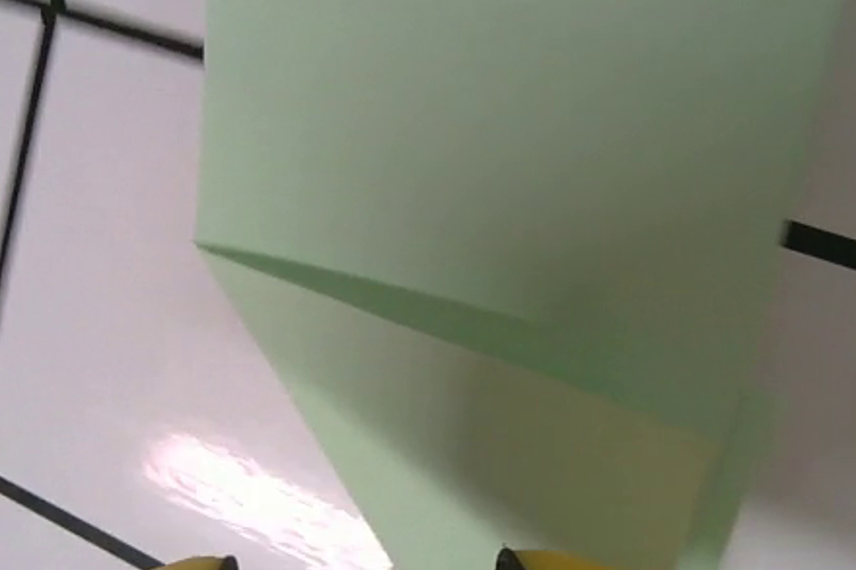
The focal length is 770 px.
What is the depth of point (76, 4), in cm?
14.7
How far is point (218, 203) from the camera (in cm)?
14.2
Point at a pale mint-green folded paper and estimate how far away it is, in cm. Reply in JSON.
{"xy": [530, 127], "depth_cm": 12.2}
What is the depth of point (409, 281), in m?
0.13
